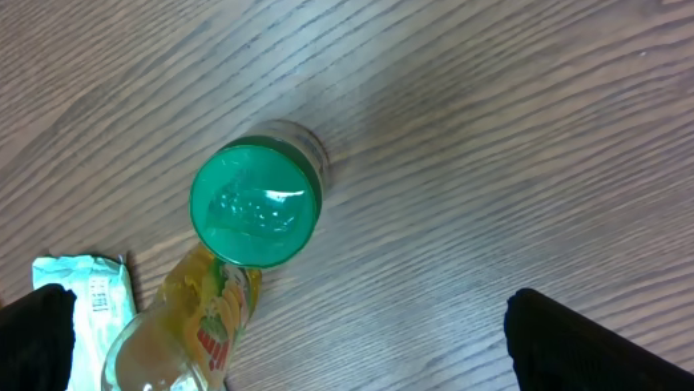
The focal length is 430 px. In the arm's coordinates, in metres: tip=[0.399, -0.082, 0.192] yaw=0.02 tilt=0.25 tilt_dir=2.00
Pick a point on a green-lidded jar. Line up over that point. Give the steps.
Green-lidded jar: at (254, 205)
Where the gripper would land: (332, 144)
Error right in the picture: about -0.035 m
Error up in the picture: about -0.016 m
Picture right, in the arm's axes = (cos(yaw), sin(yaw)) = (cos(0.02), sin(0.02)) = (1.000, 0.020)
Picture up, in the arm's axes = (-sin(yaw), cos(yaw)) = (-0.020, 1.000)
Move = error right * picture right + error up * picture up = -0.035 * (1.000, 0.020) + (-0.016) * (-0.020, 1.000) = (-0.035, -0.017) m
Target = tip + move = (0.399, -0.082) + (-0.035, -0.017) = (0.364, -0.099) m
Distance to move = sqrt((-0.035)^2 + (-0.017)^2) = 0.039 m
Lined up already (within 0.02 m)? 0.039 >= 0.02, so no
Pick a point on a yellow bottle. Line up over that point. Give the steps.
Yellow bottle: at (192, 326)
Where the gripper would land: (332, 144)
Error right in the picture: about -0.069 m
Error up in the picture: about -0.083 m
Picture right, in the arm's axes = (cos(yaw), sin(yaw)) = (cos(0.02), sin(0.02)) = (1.000, 0.020)
Picture up, in the arm's axes = (-sin(yaw), cos(yaw)) = (-0.020, 1.000)
Move = error right * picture right + error up * picture up = -0.069 * (1.000, 0.020) + (-0.083) * (-0.020, 1.000) = (-0.067, -0.084) m
Target = tip + move = (0.399, -0.082) + (-0.067, -0.084) = (0.332, -0.166) m
Distance to move = sqrt((-0.067)^2 + (-0.084)^2) = 0.107 m
Lined up already (within 0.02 m)? 0.107 >= 0.02, so no
